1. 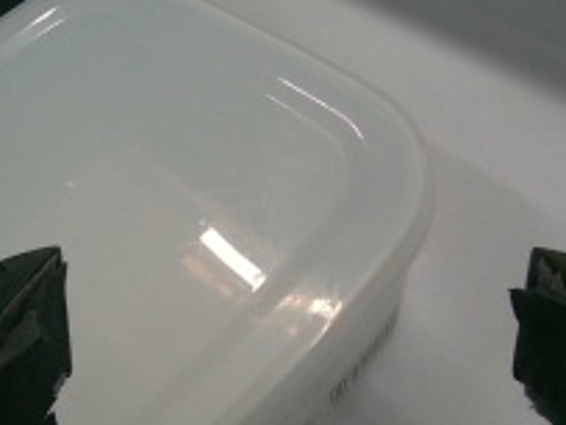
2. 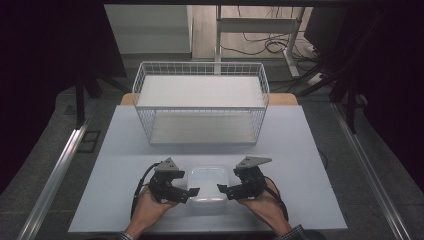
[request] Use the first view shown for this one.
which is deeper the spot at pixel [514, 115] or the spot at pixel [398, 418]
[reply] The spot at pixel [514, 115].
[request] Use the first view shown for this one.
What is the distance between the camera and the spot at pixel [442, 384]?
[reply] 158 millimeters.
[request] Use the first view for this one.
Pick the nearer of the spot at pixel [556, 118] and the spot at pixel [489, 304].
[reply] The spot at pixel [489, 304].
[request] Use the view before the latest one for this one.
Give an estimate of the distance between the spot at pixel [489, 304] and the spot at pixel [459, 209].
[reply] 31 millimeters.
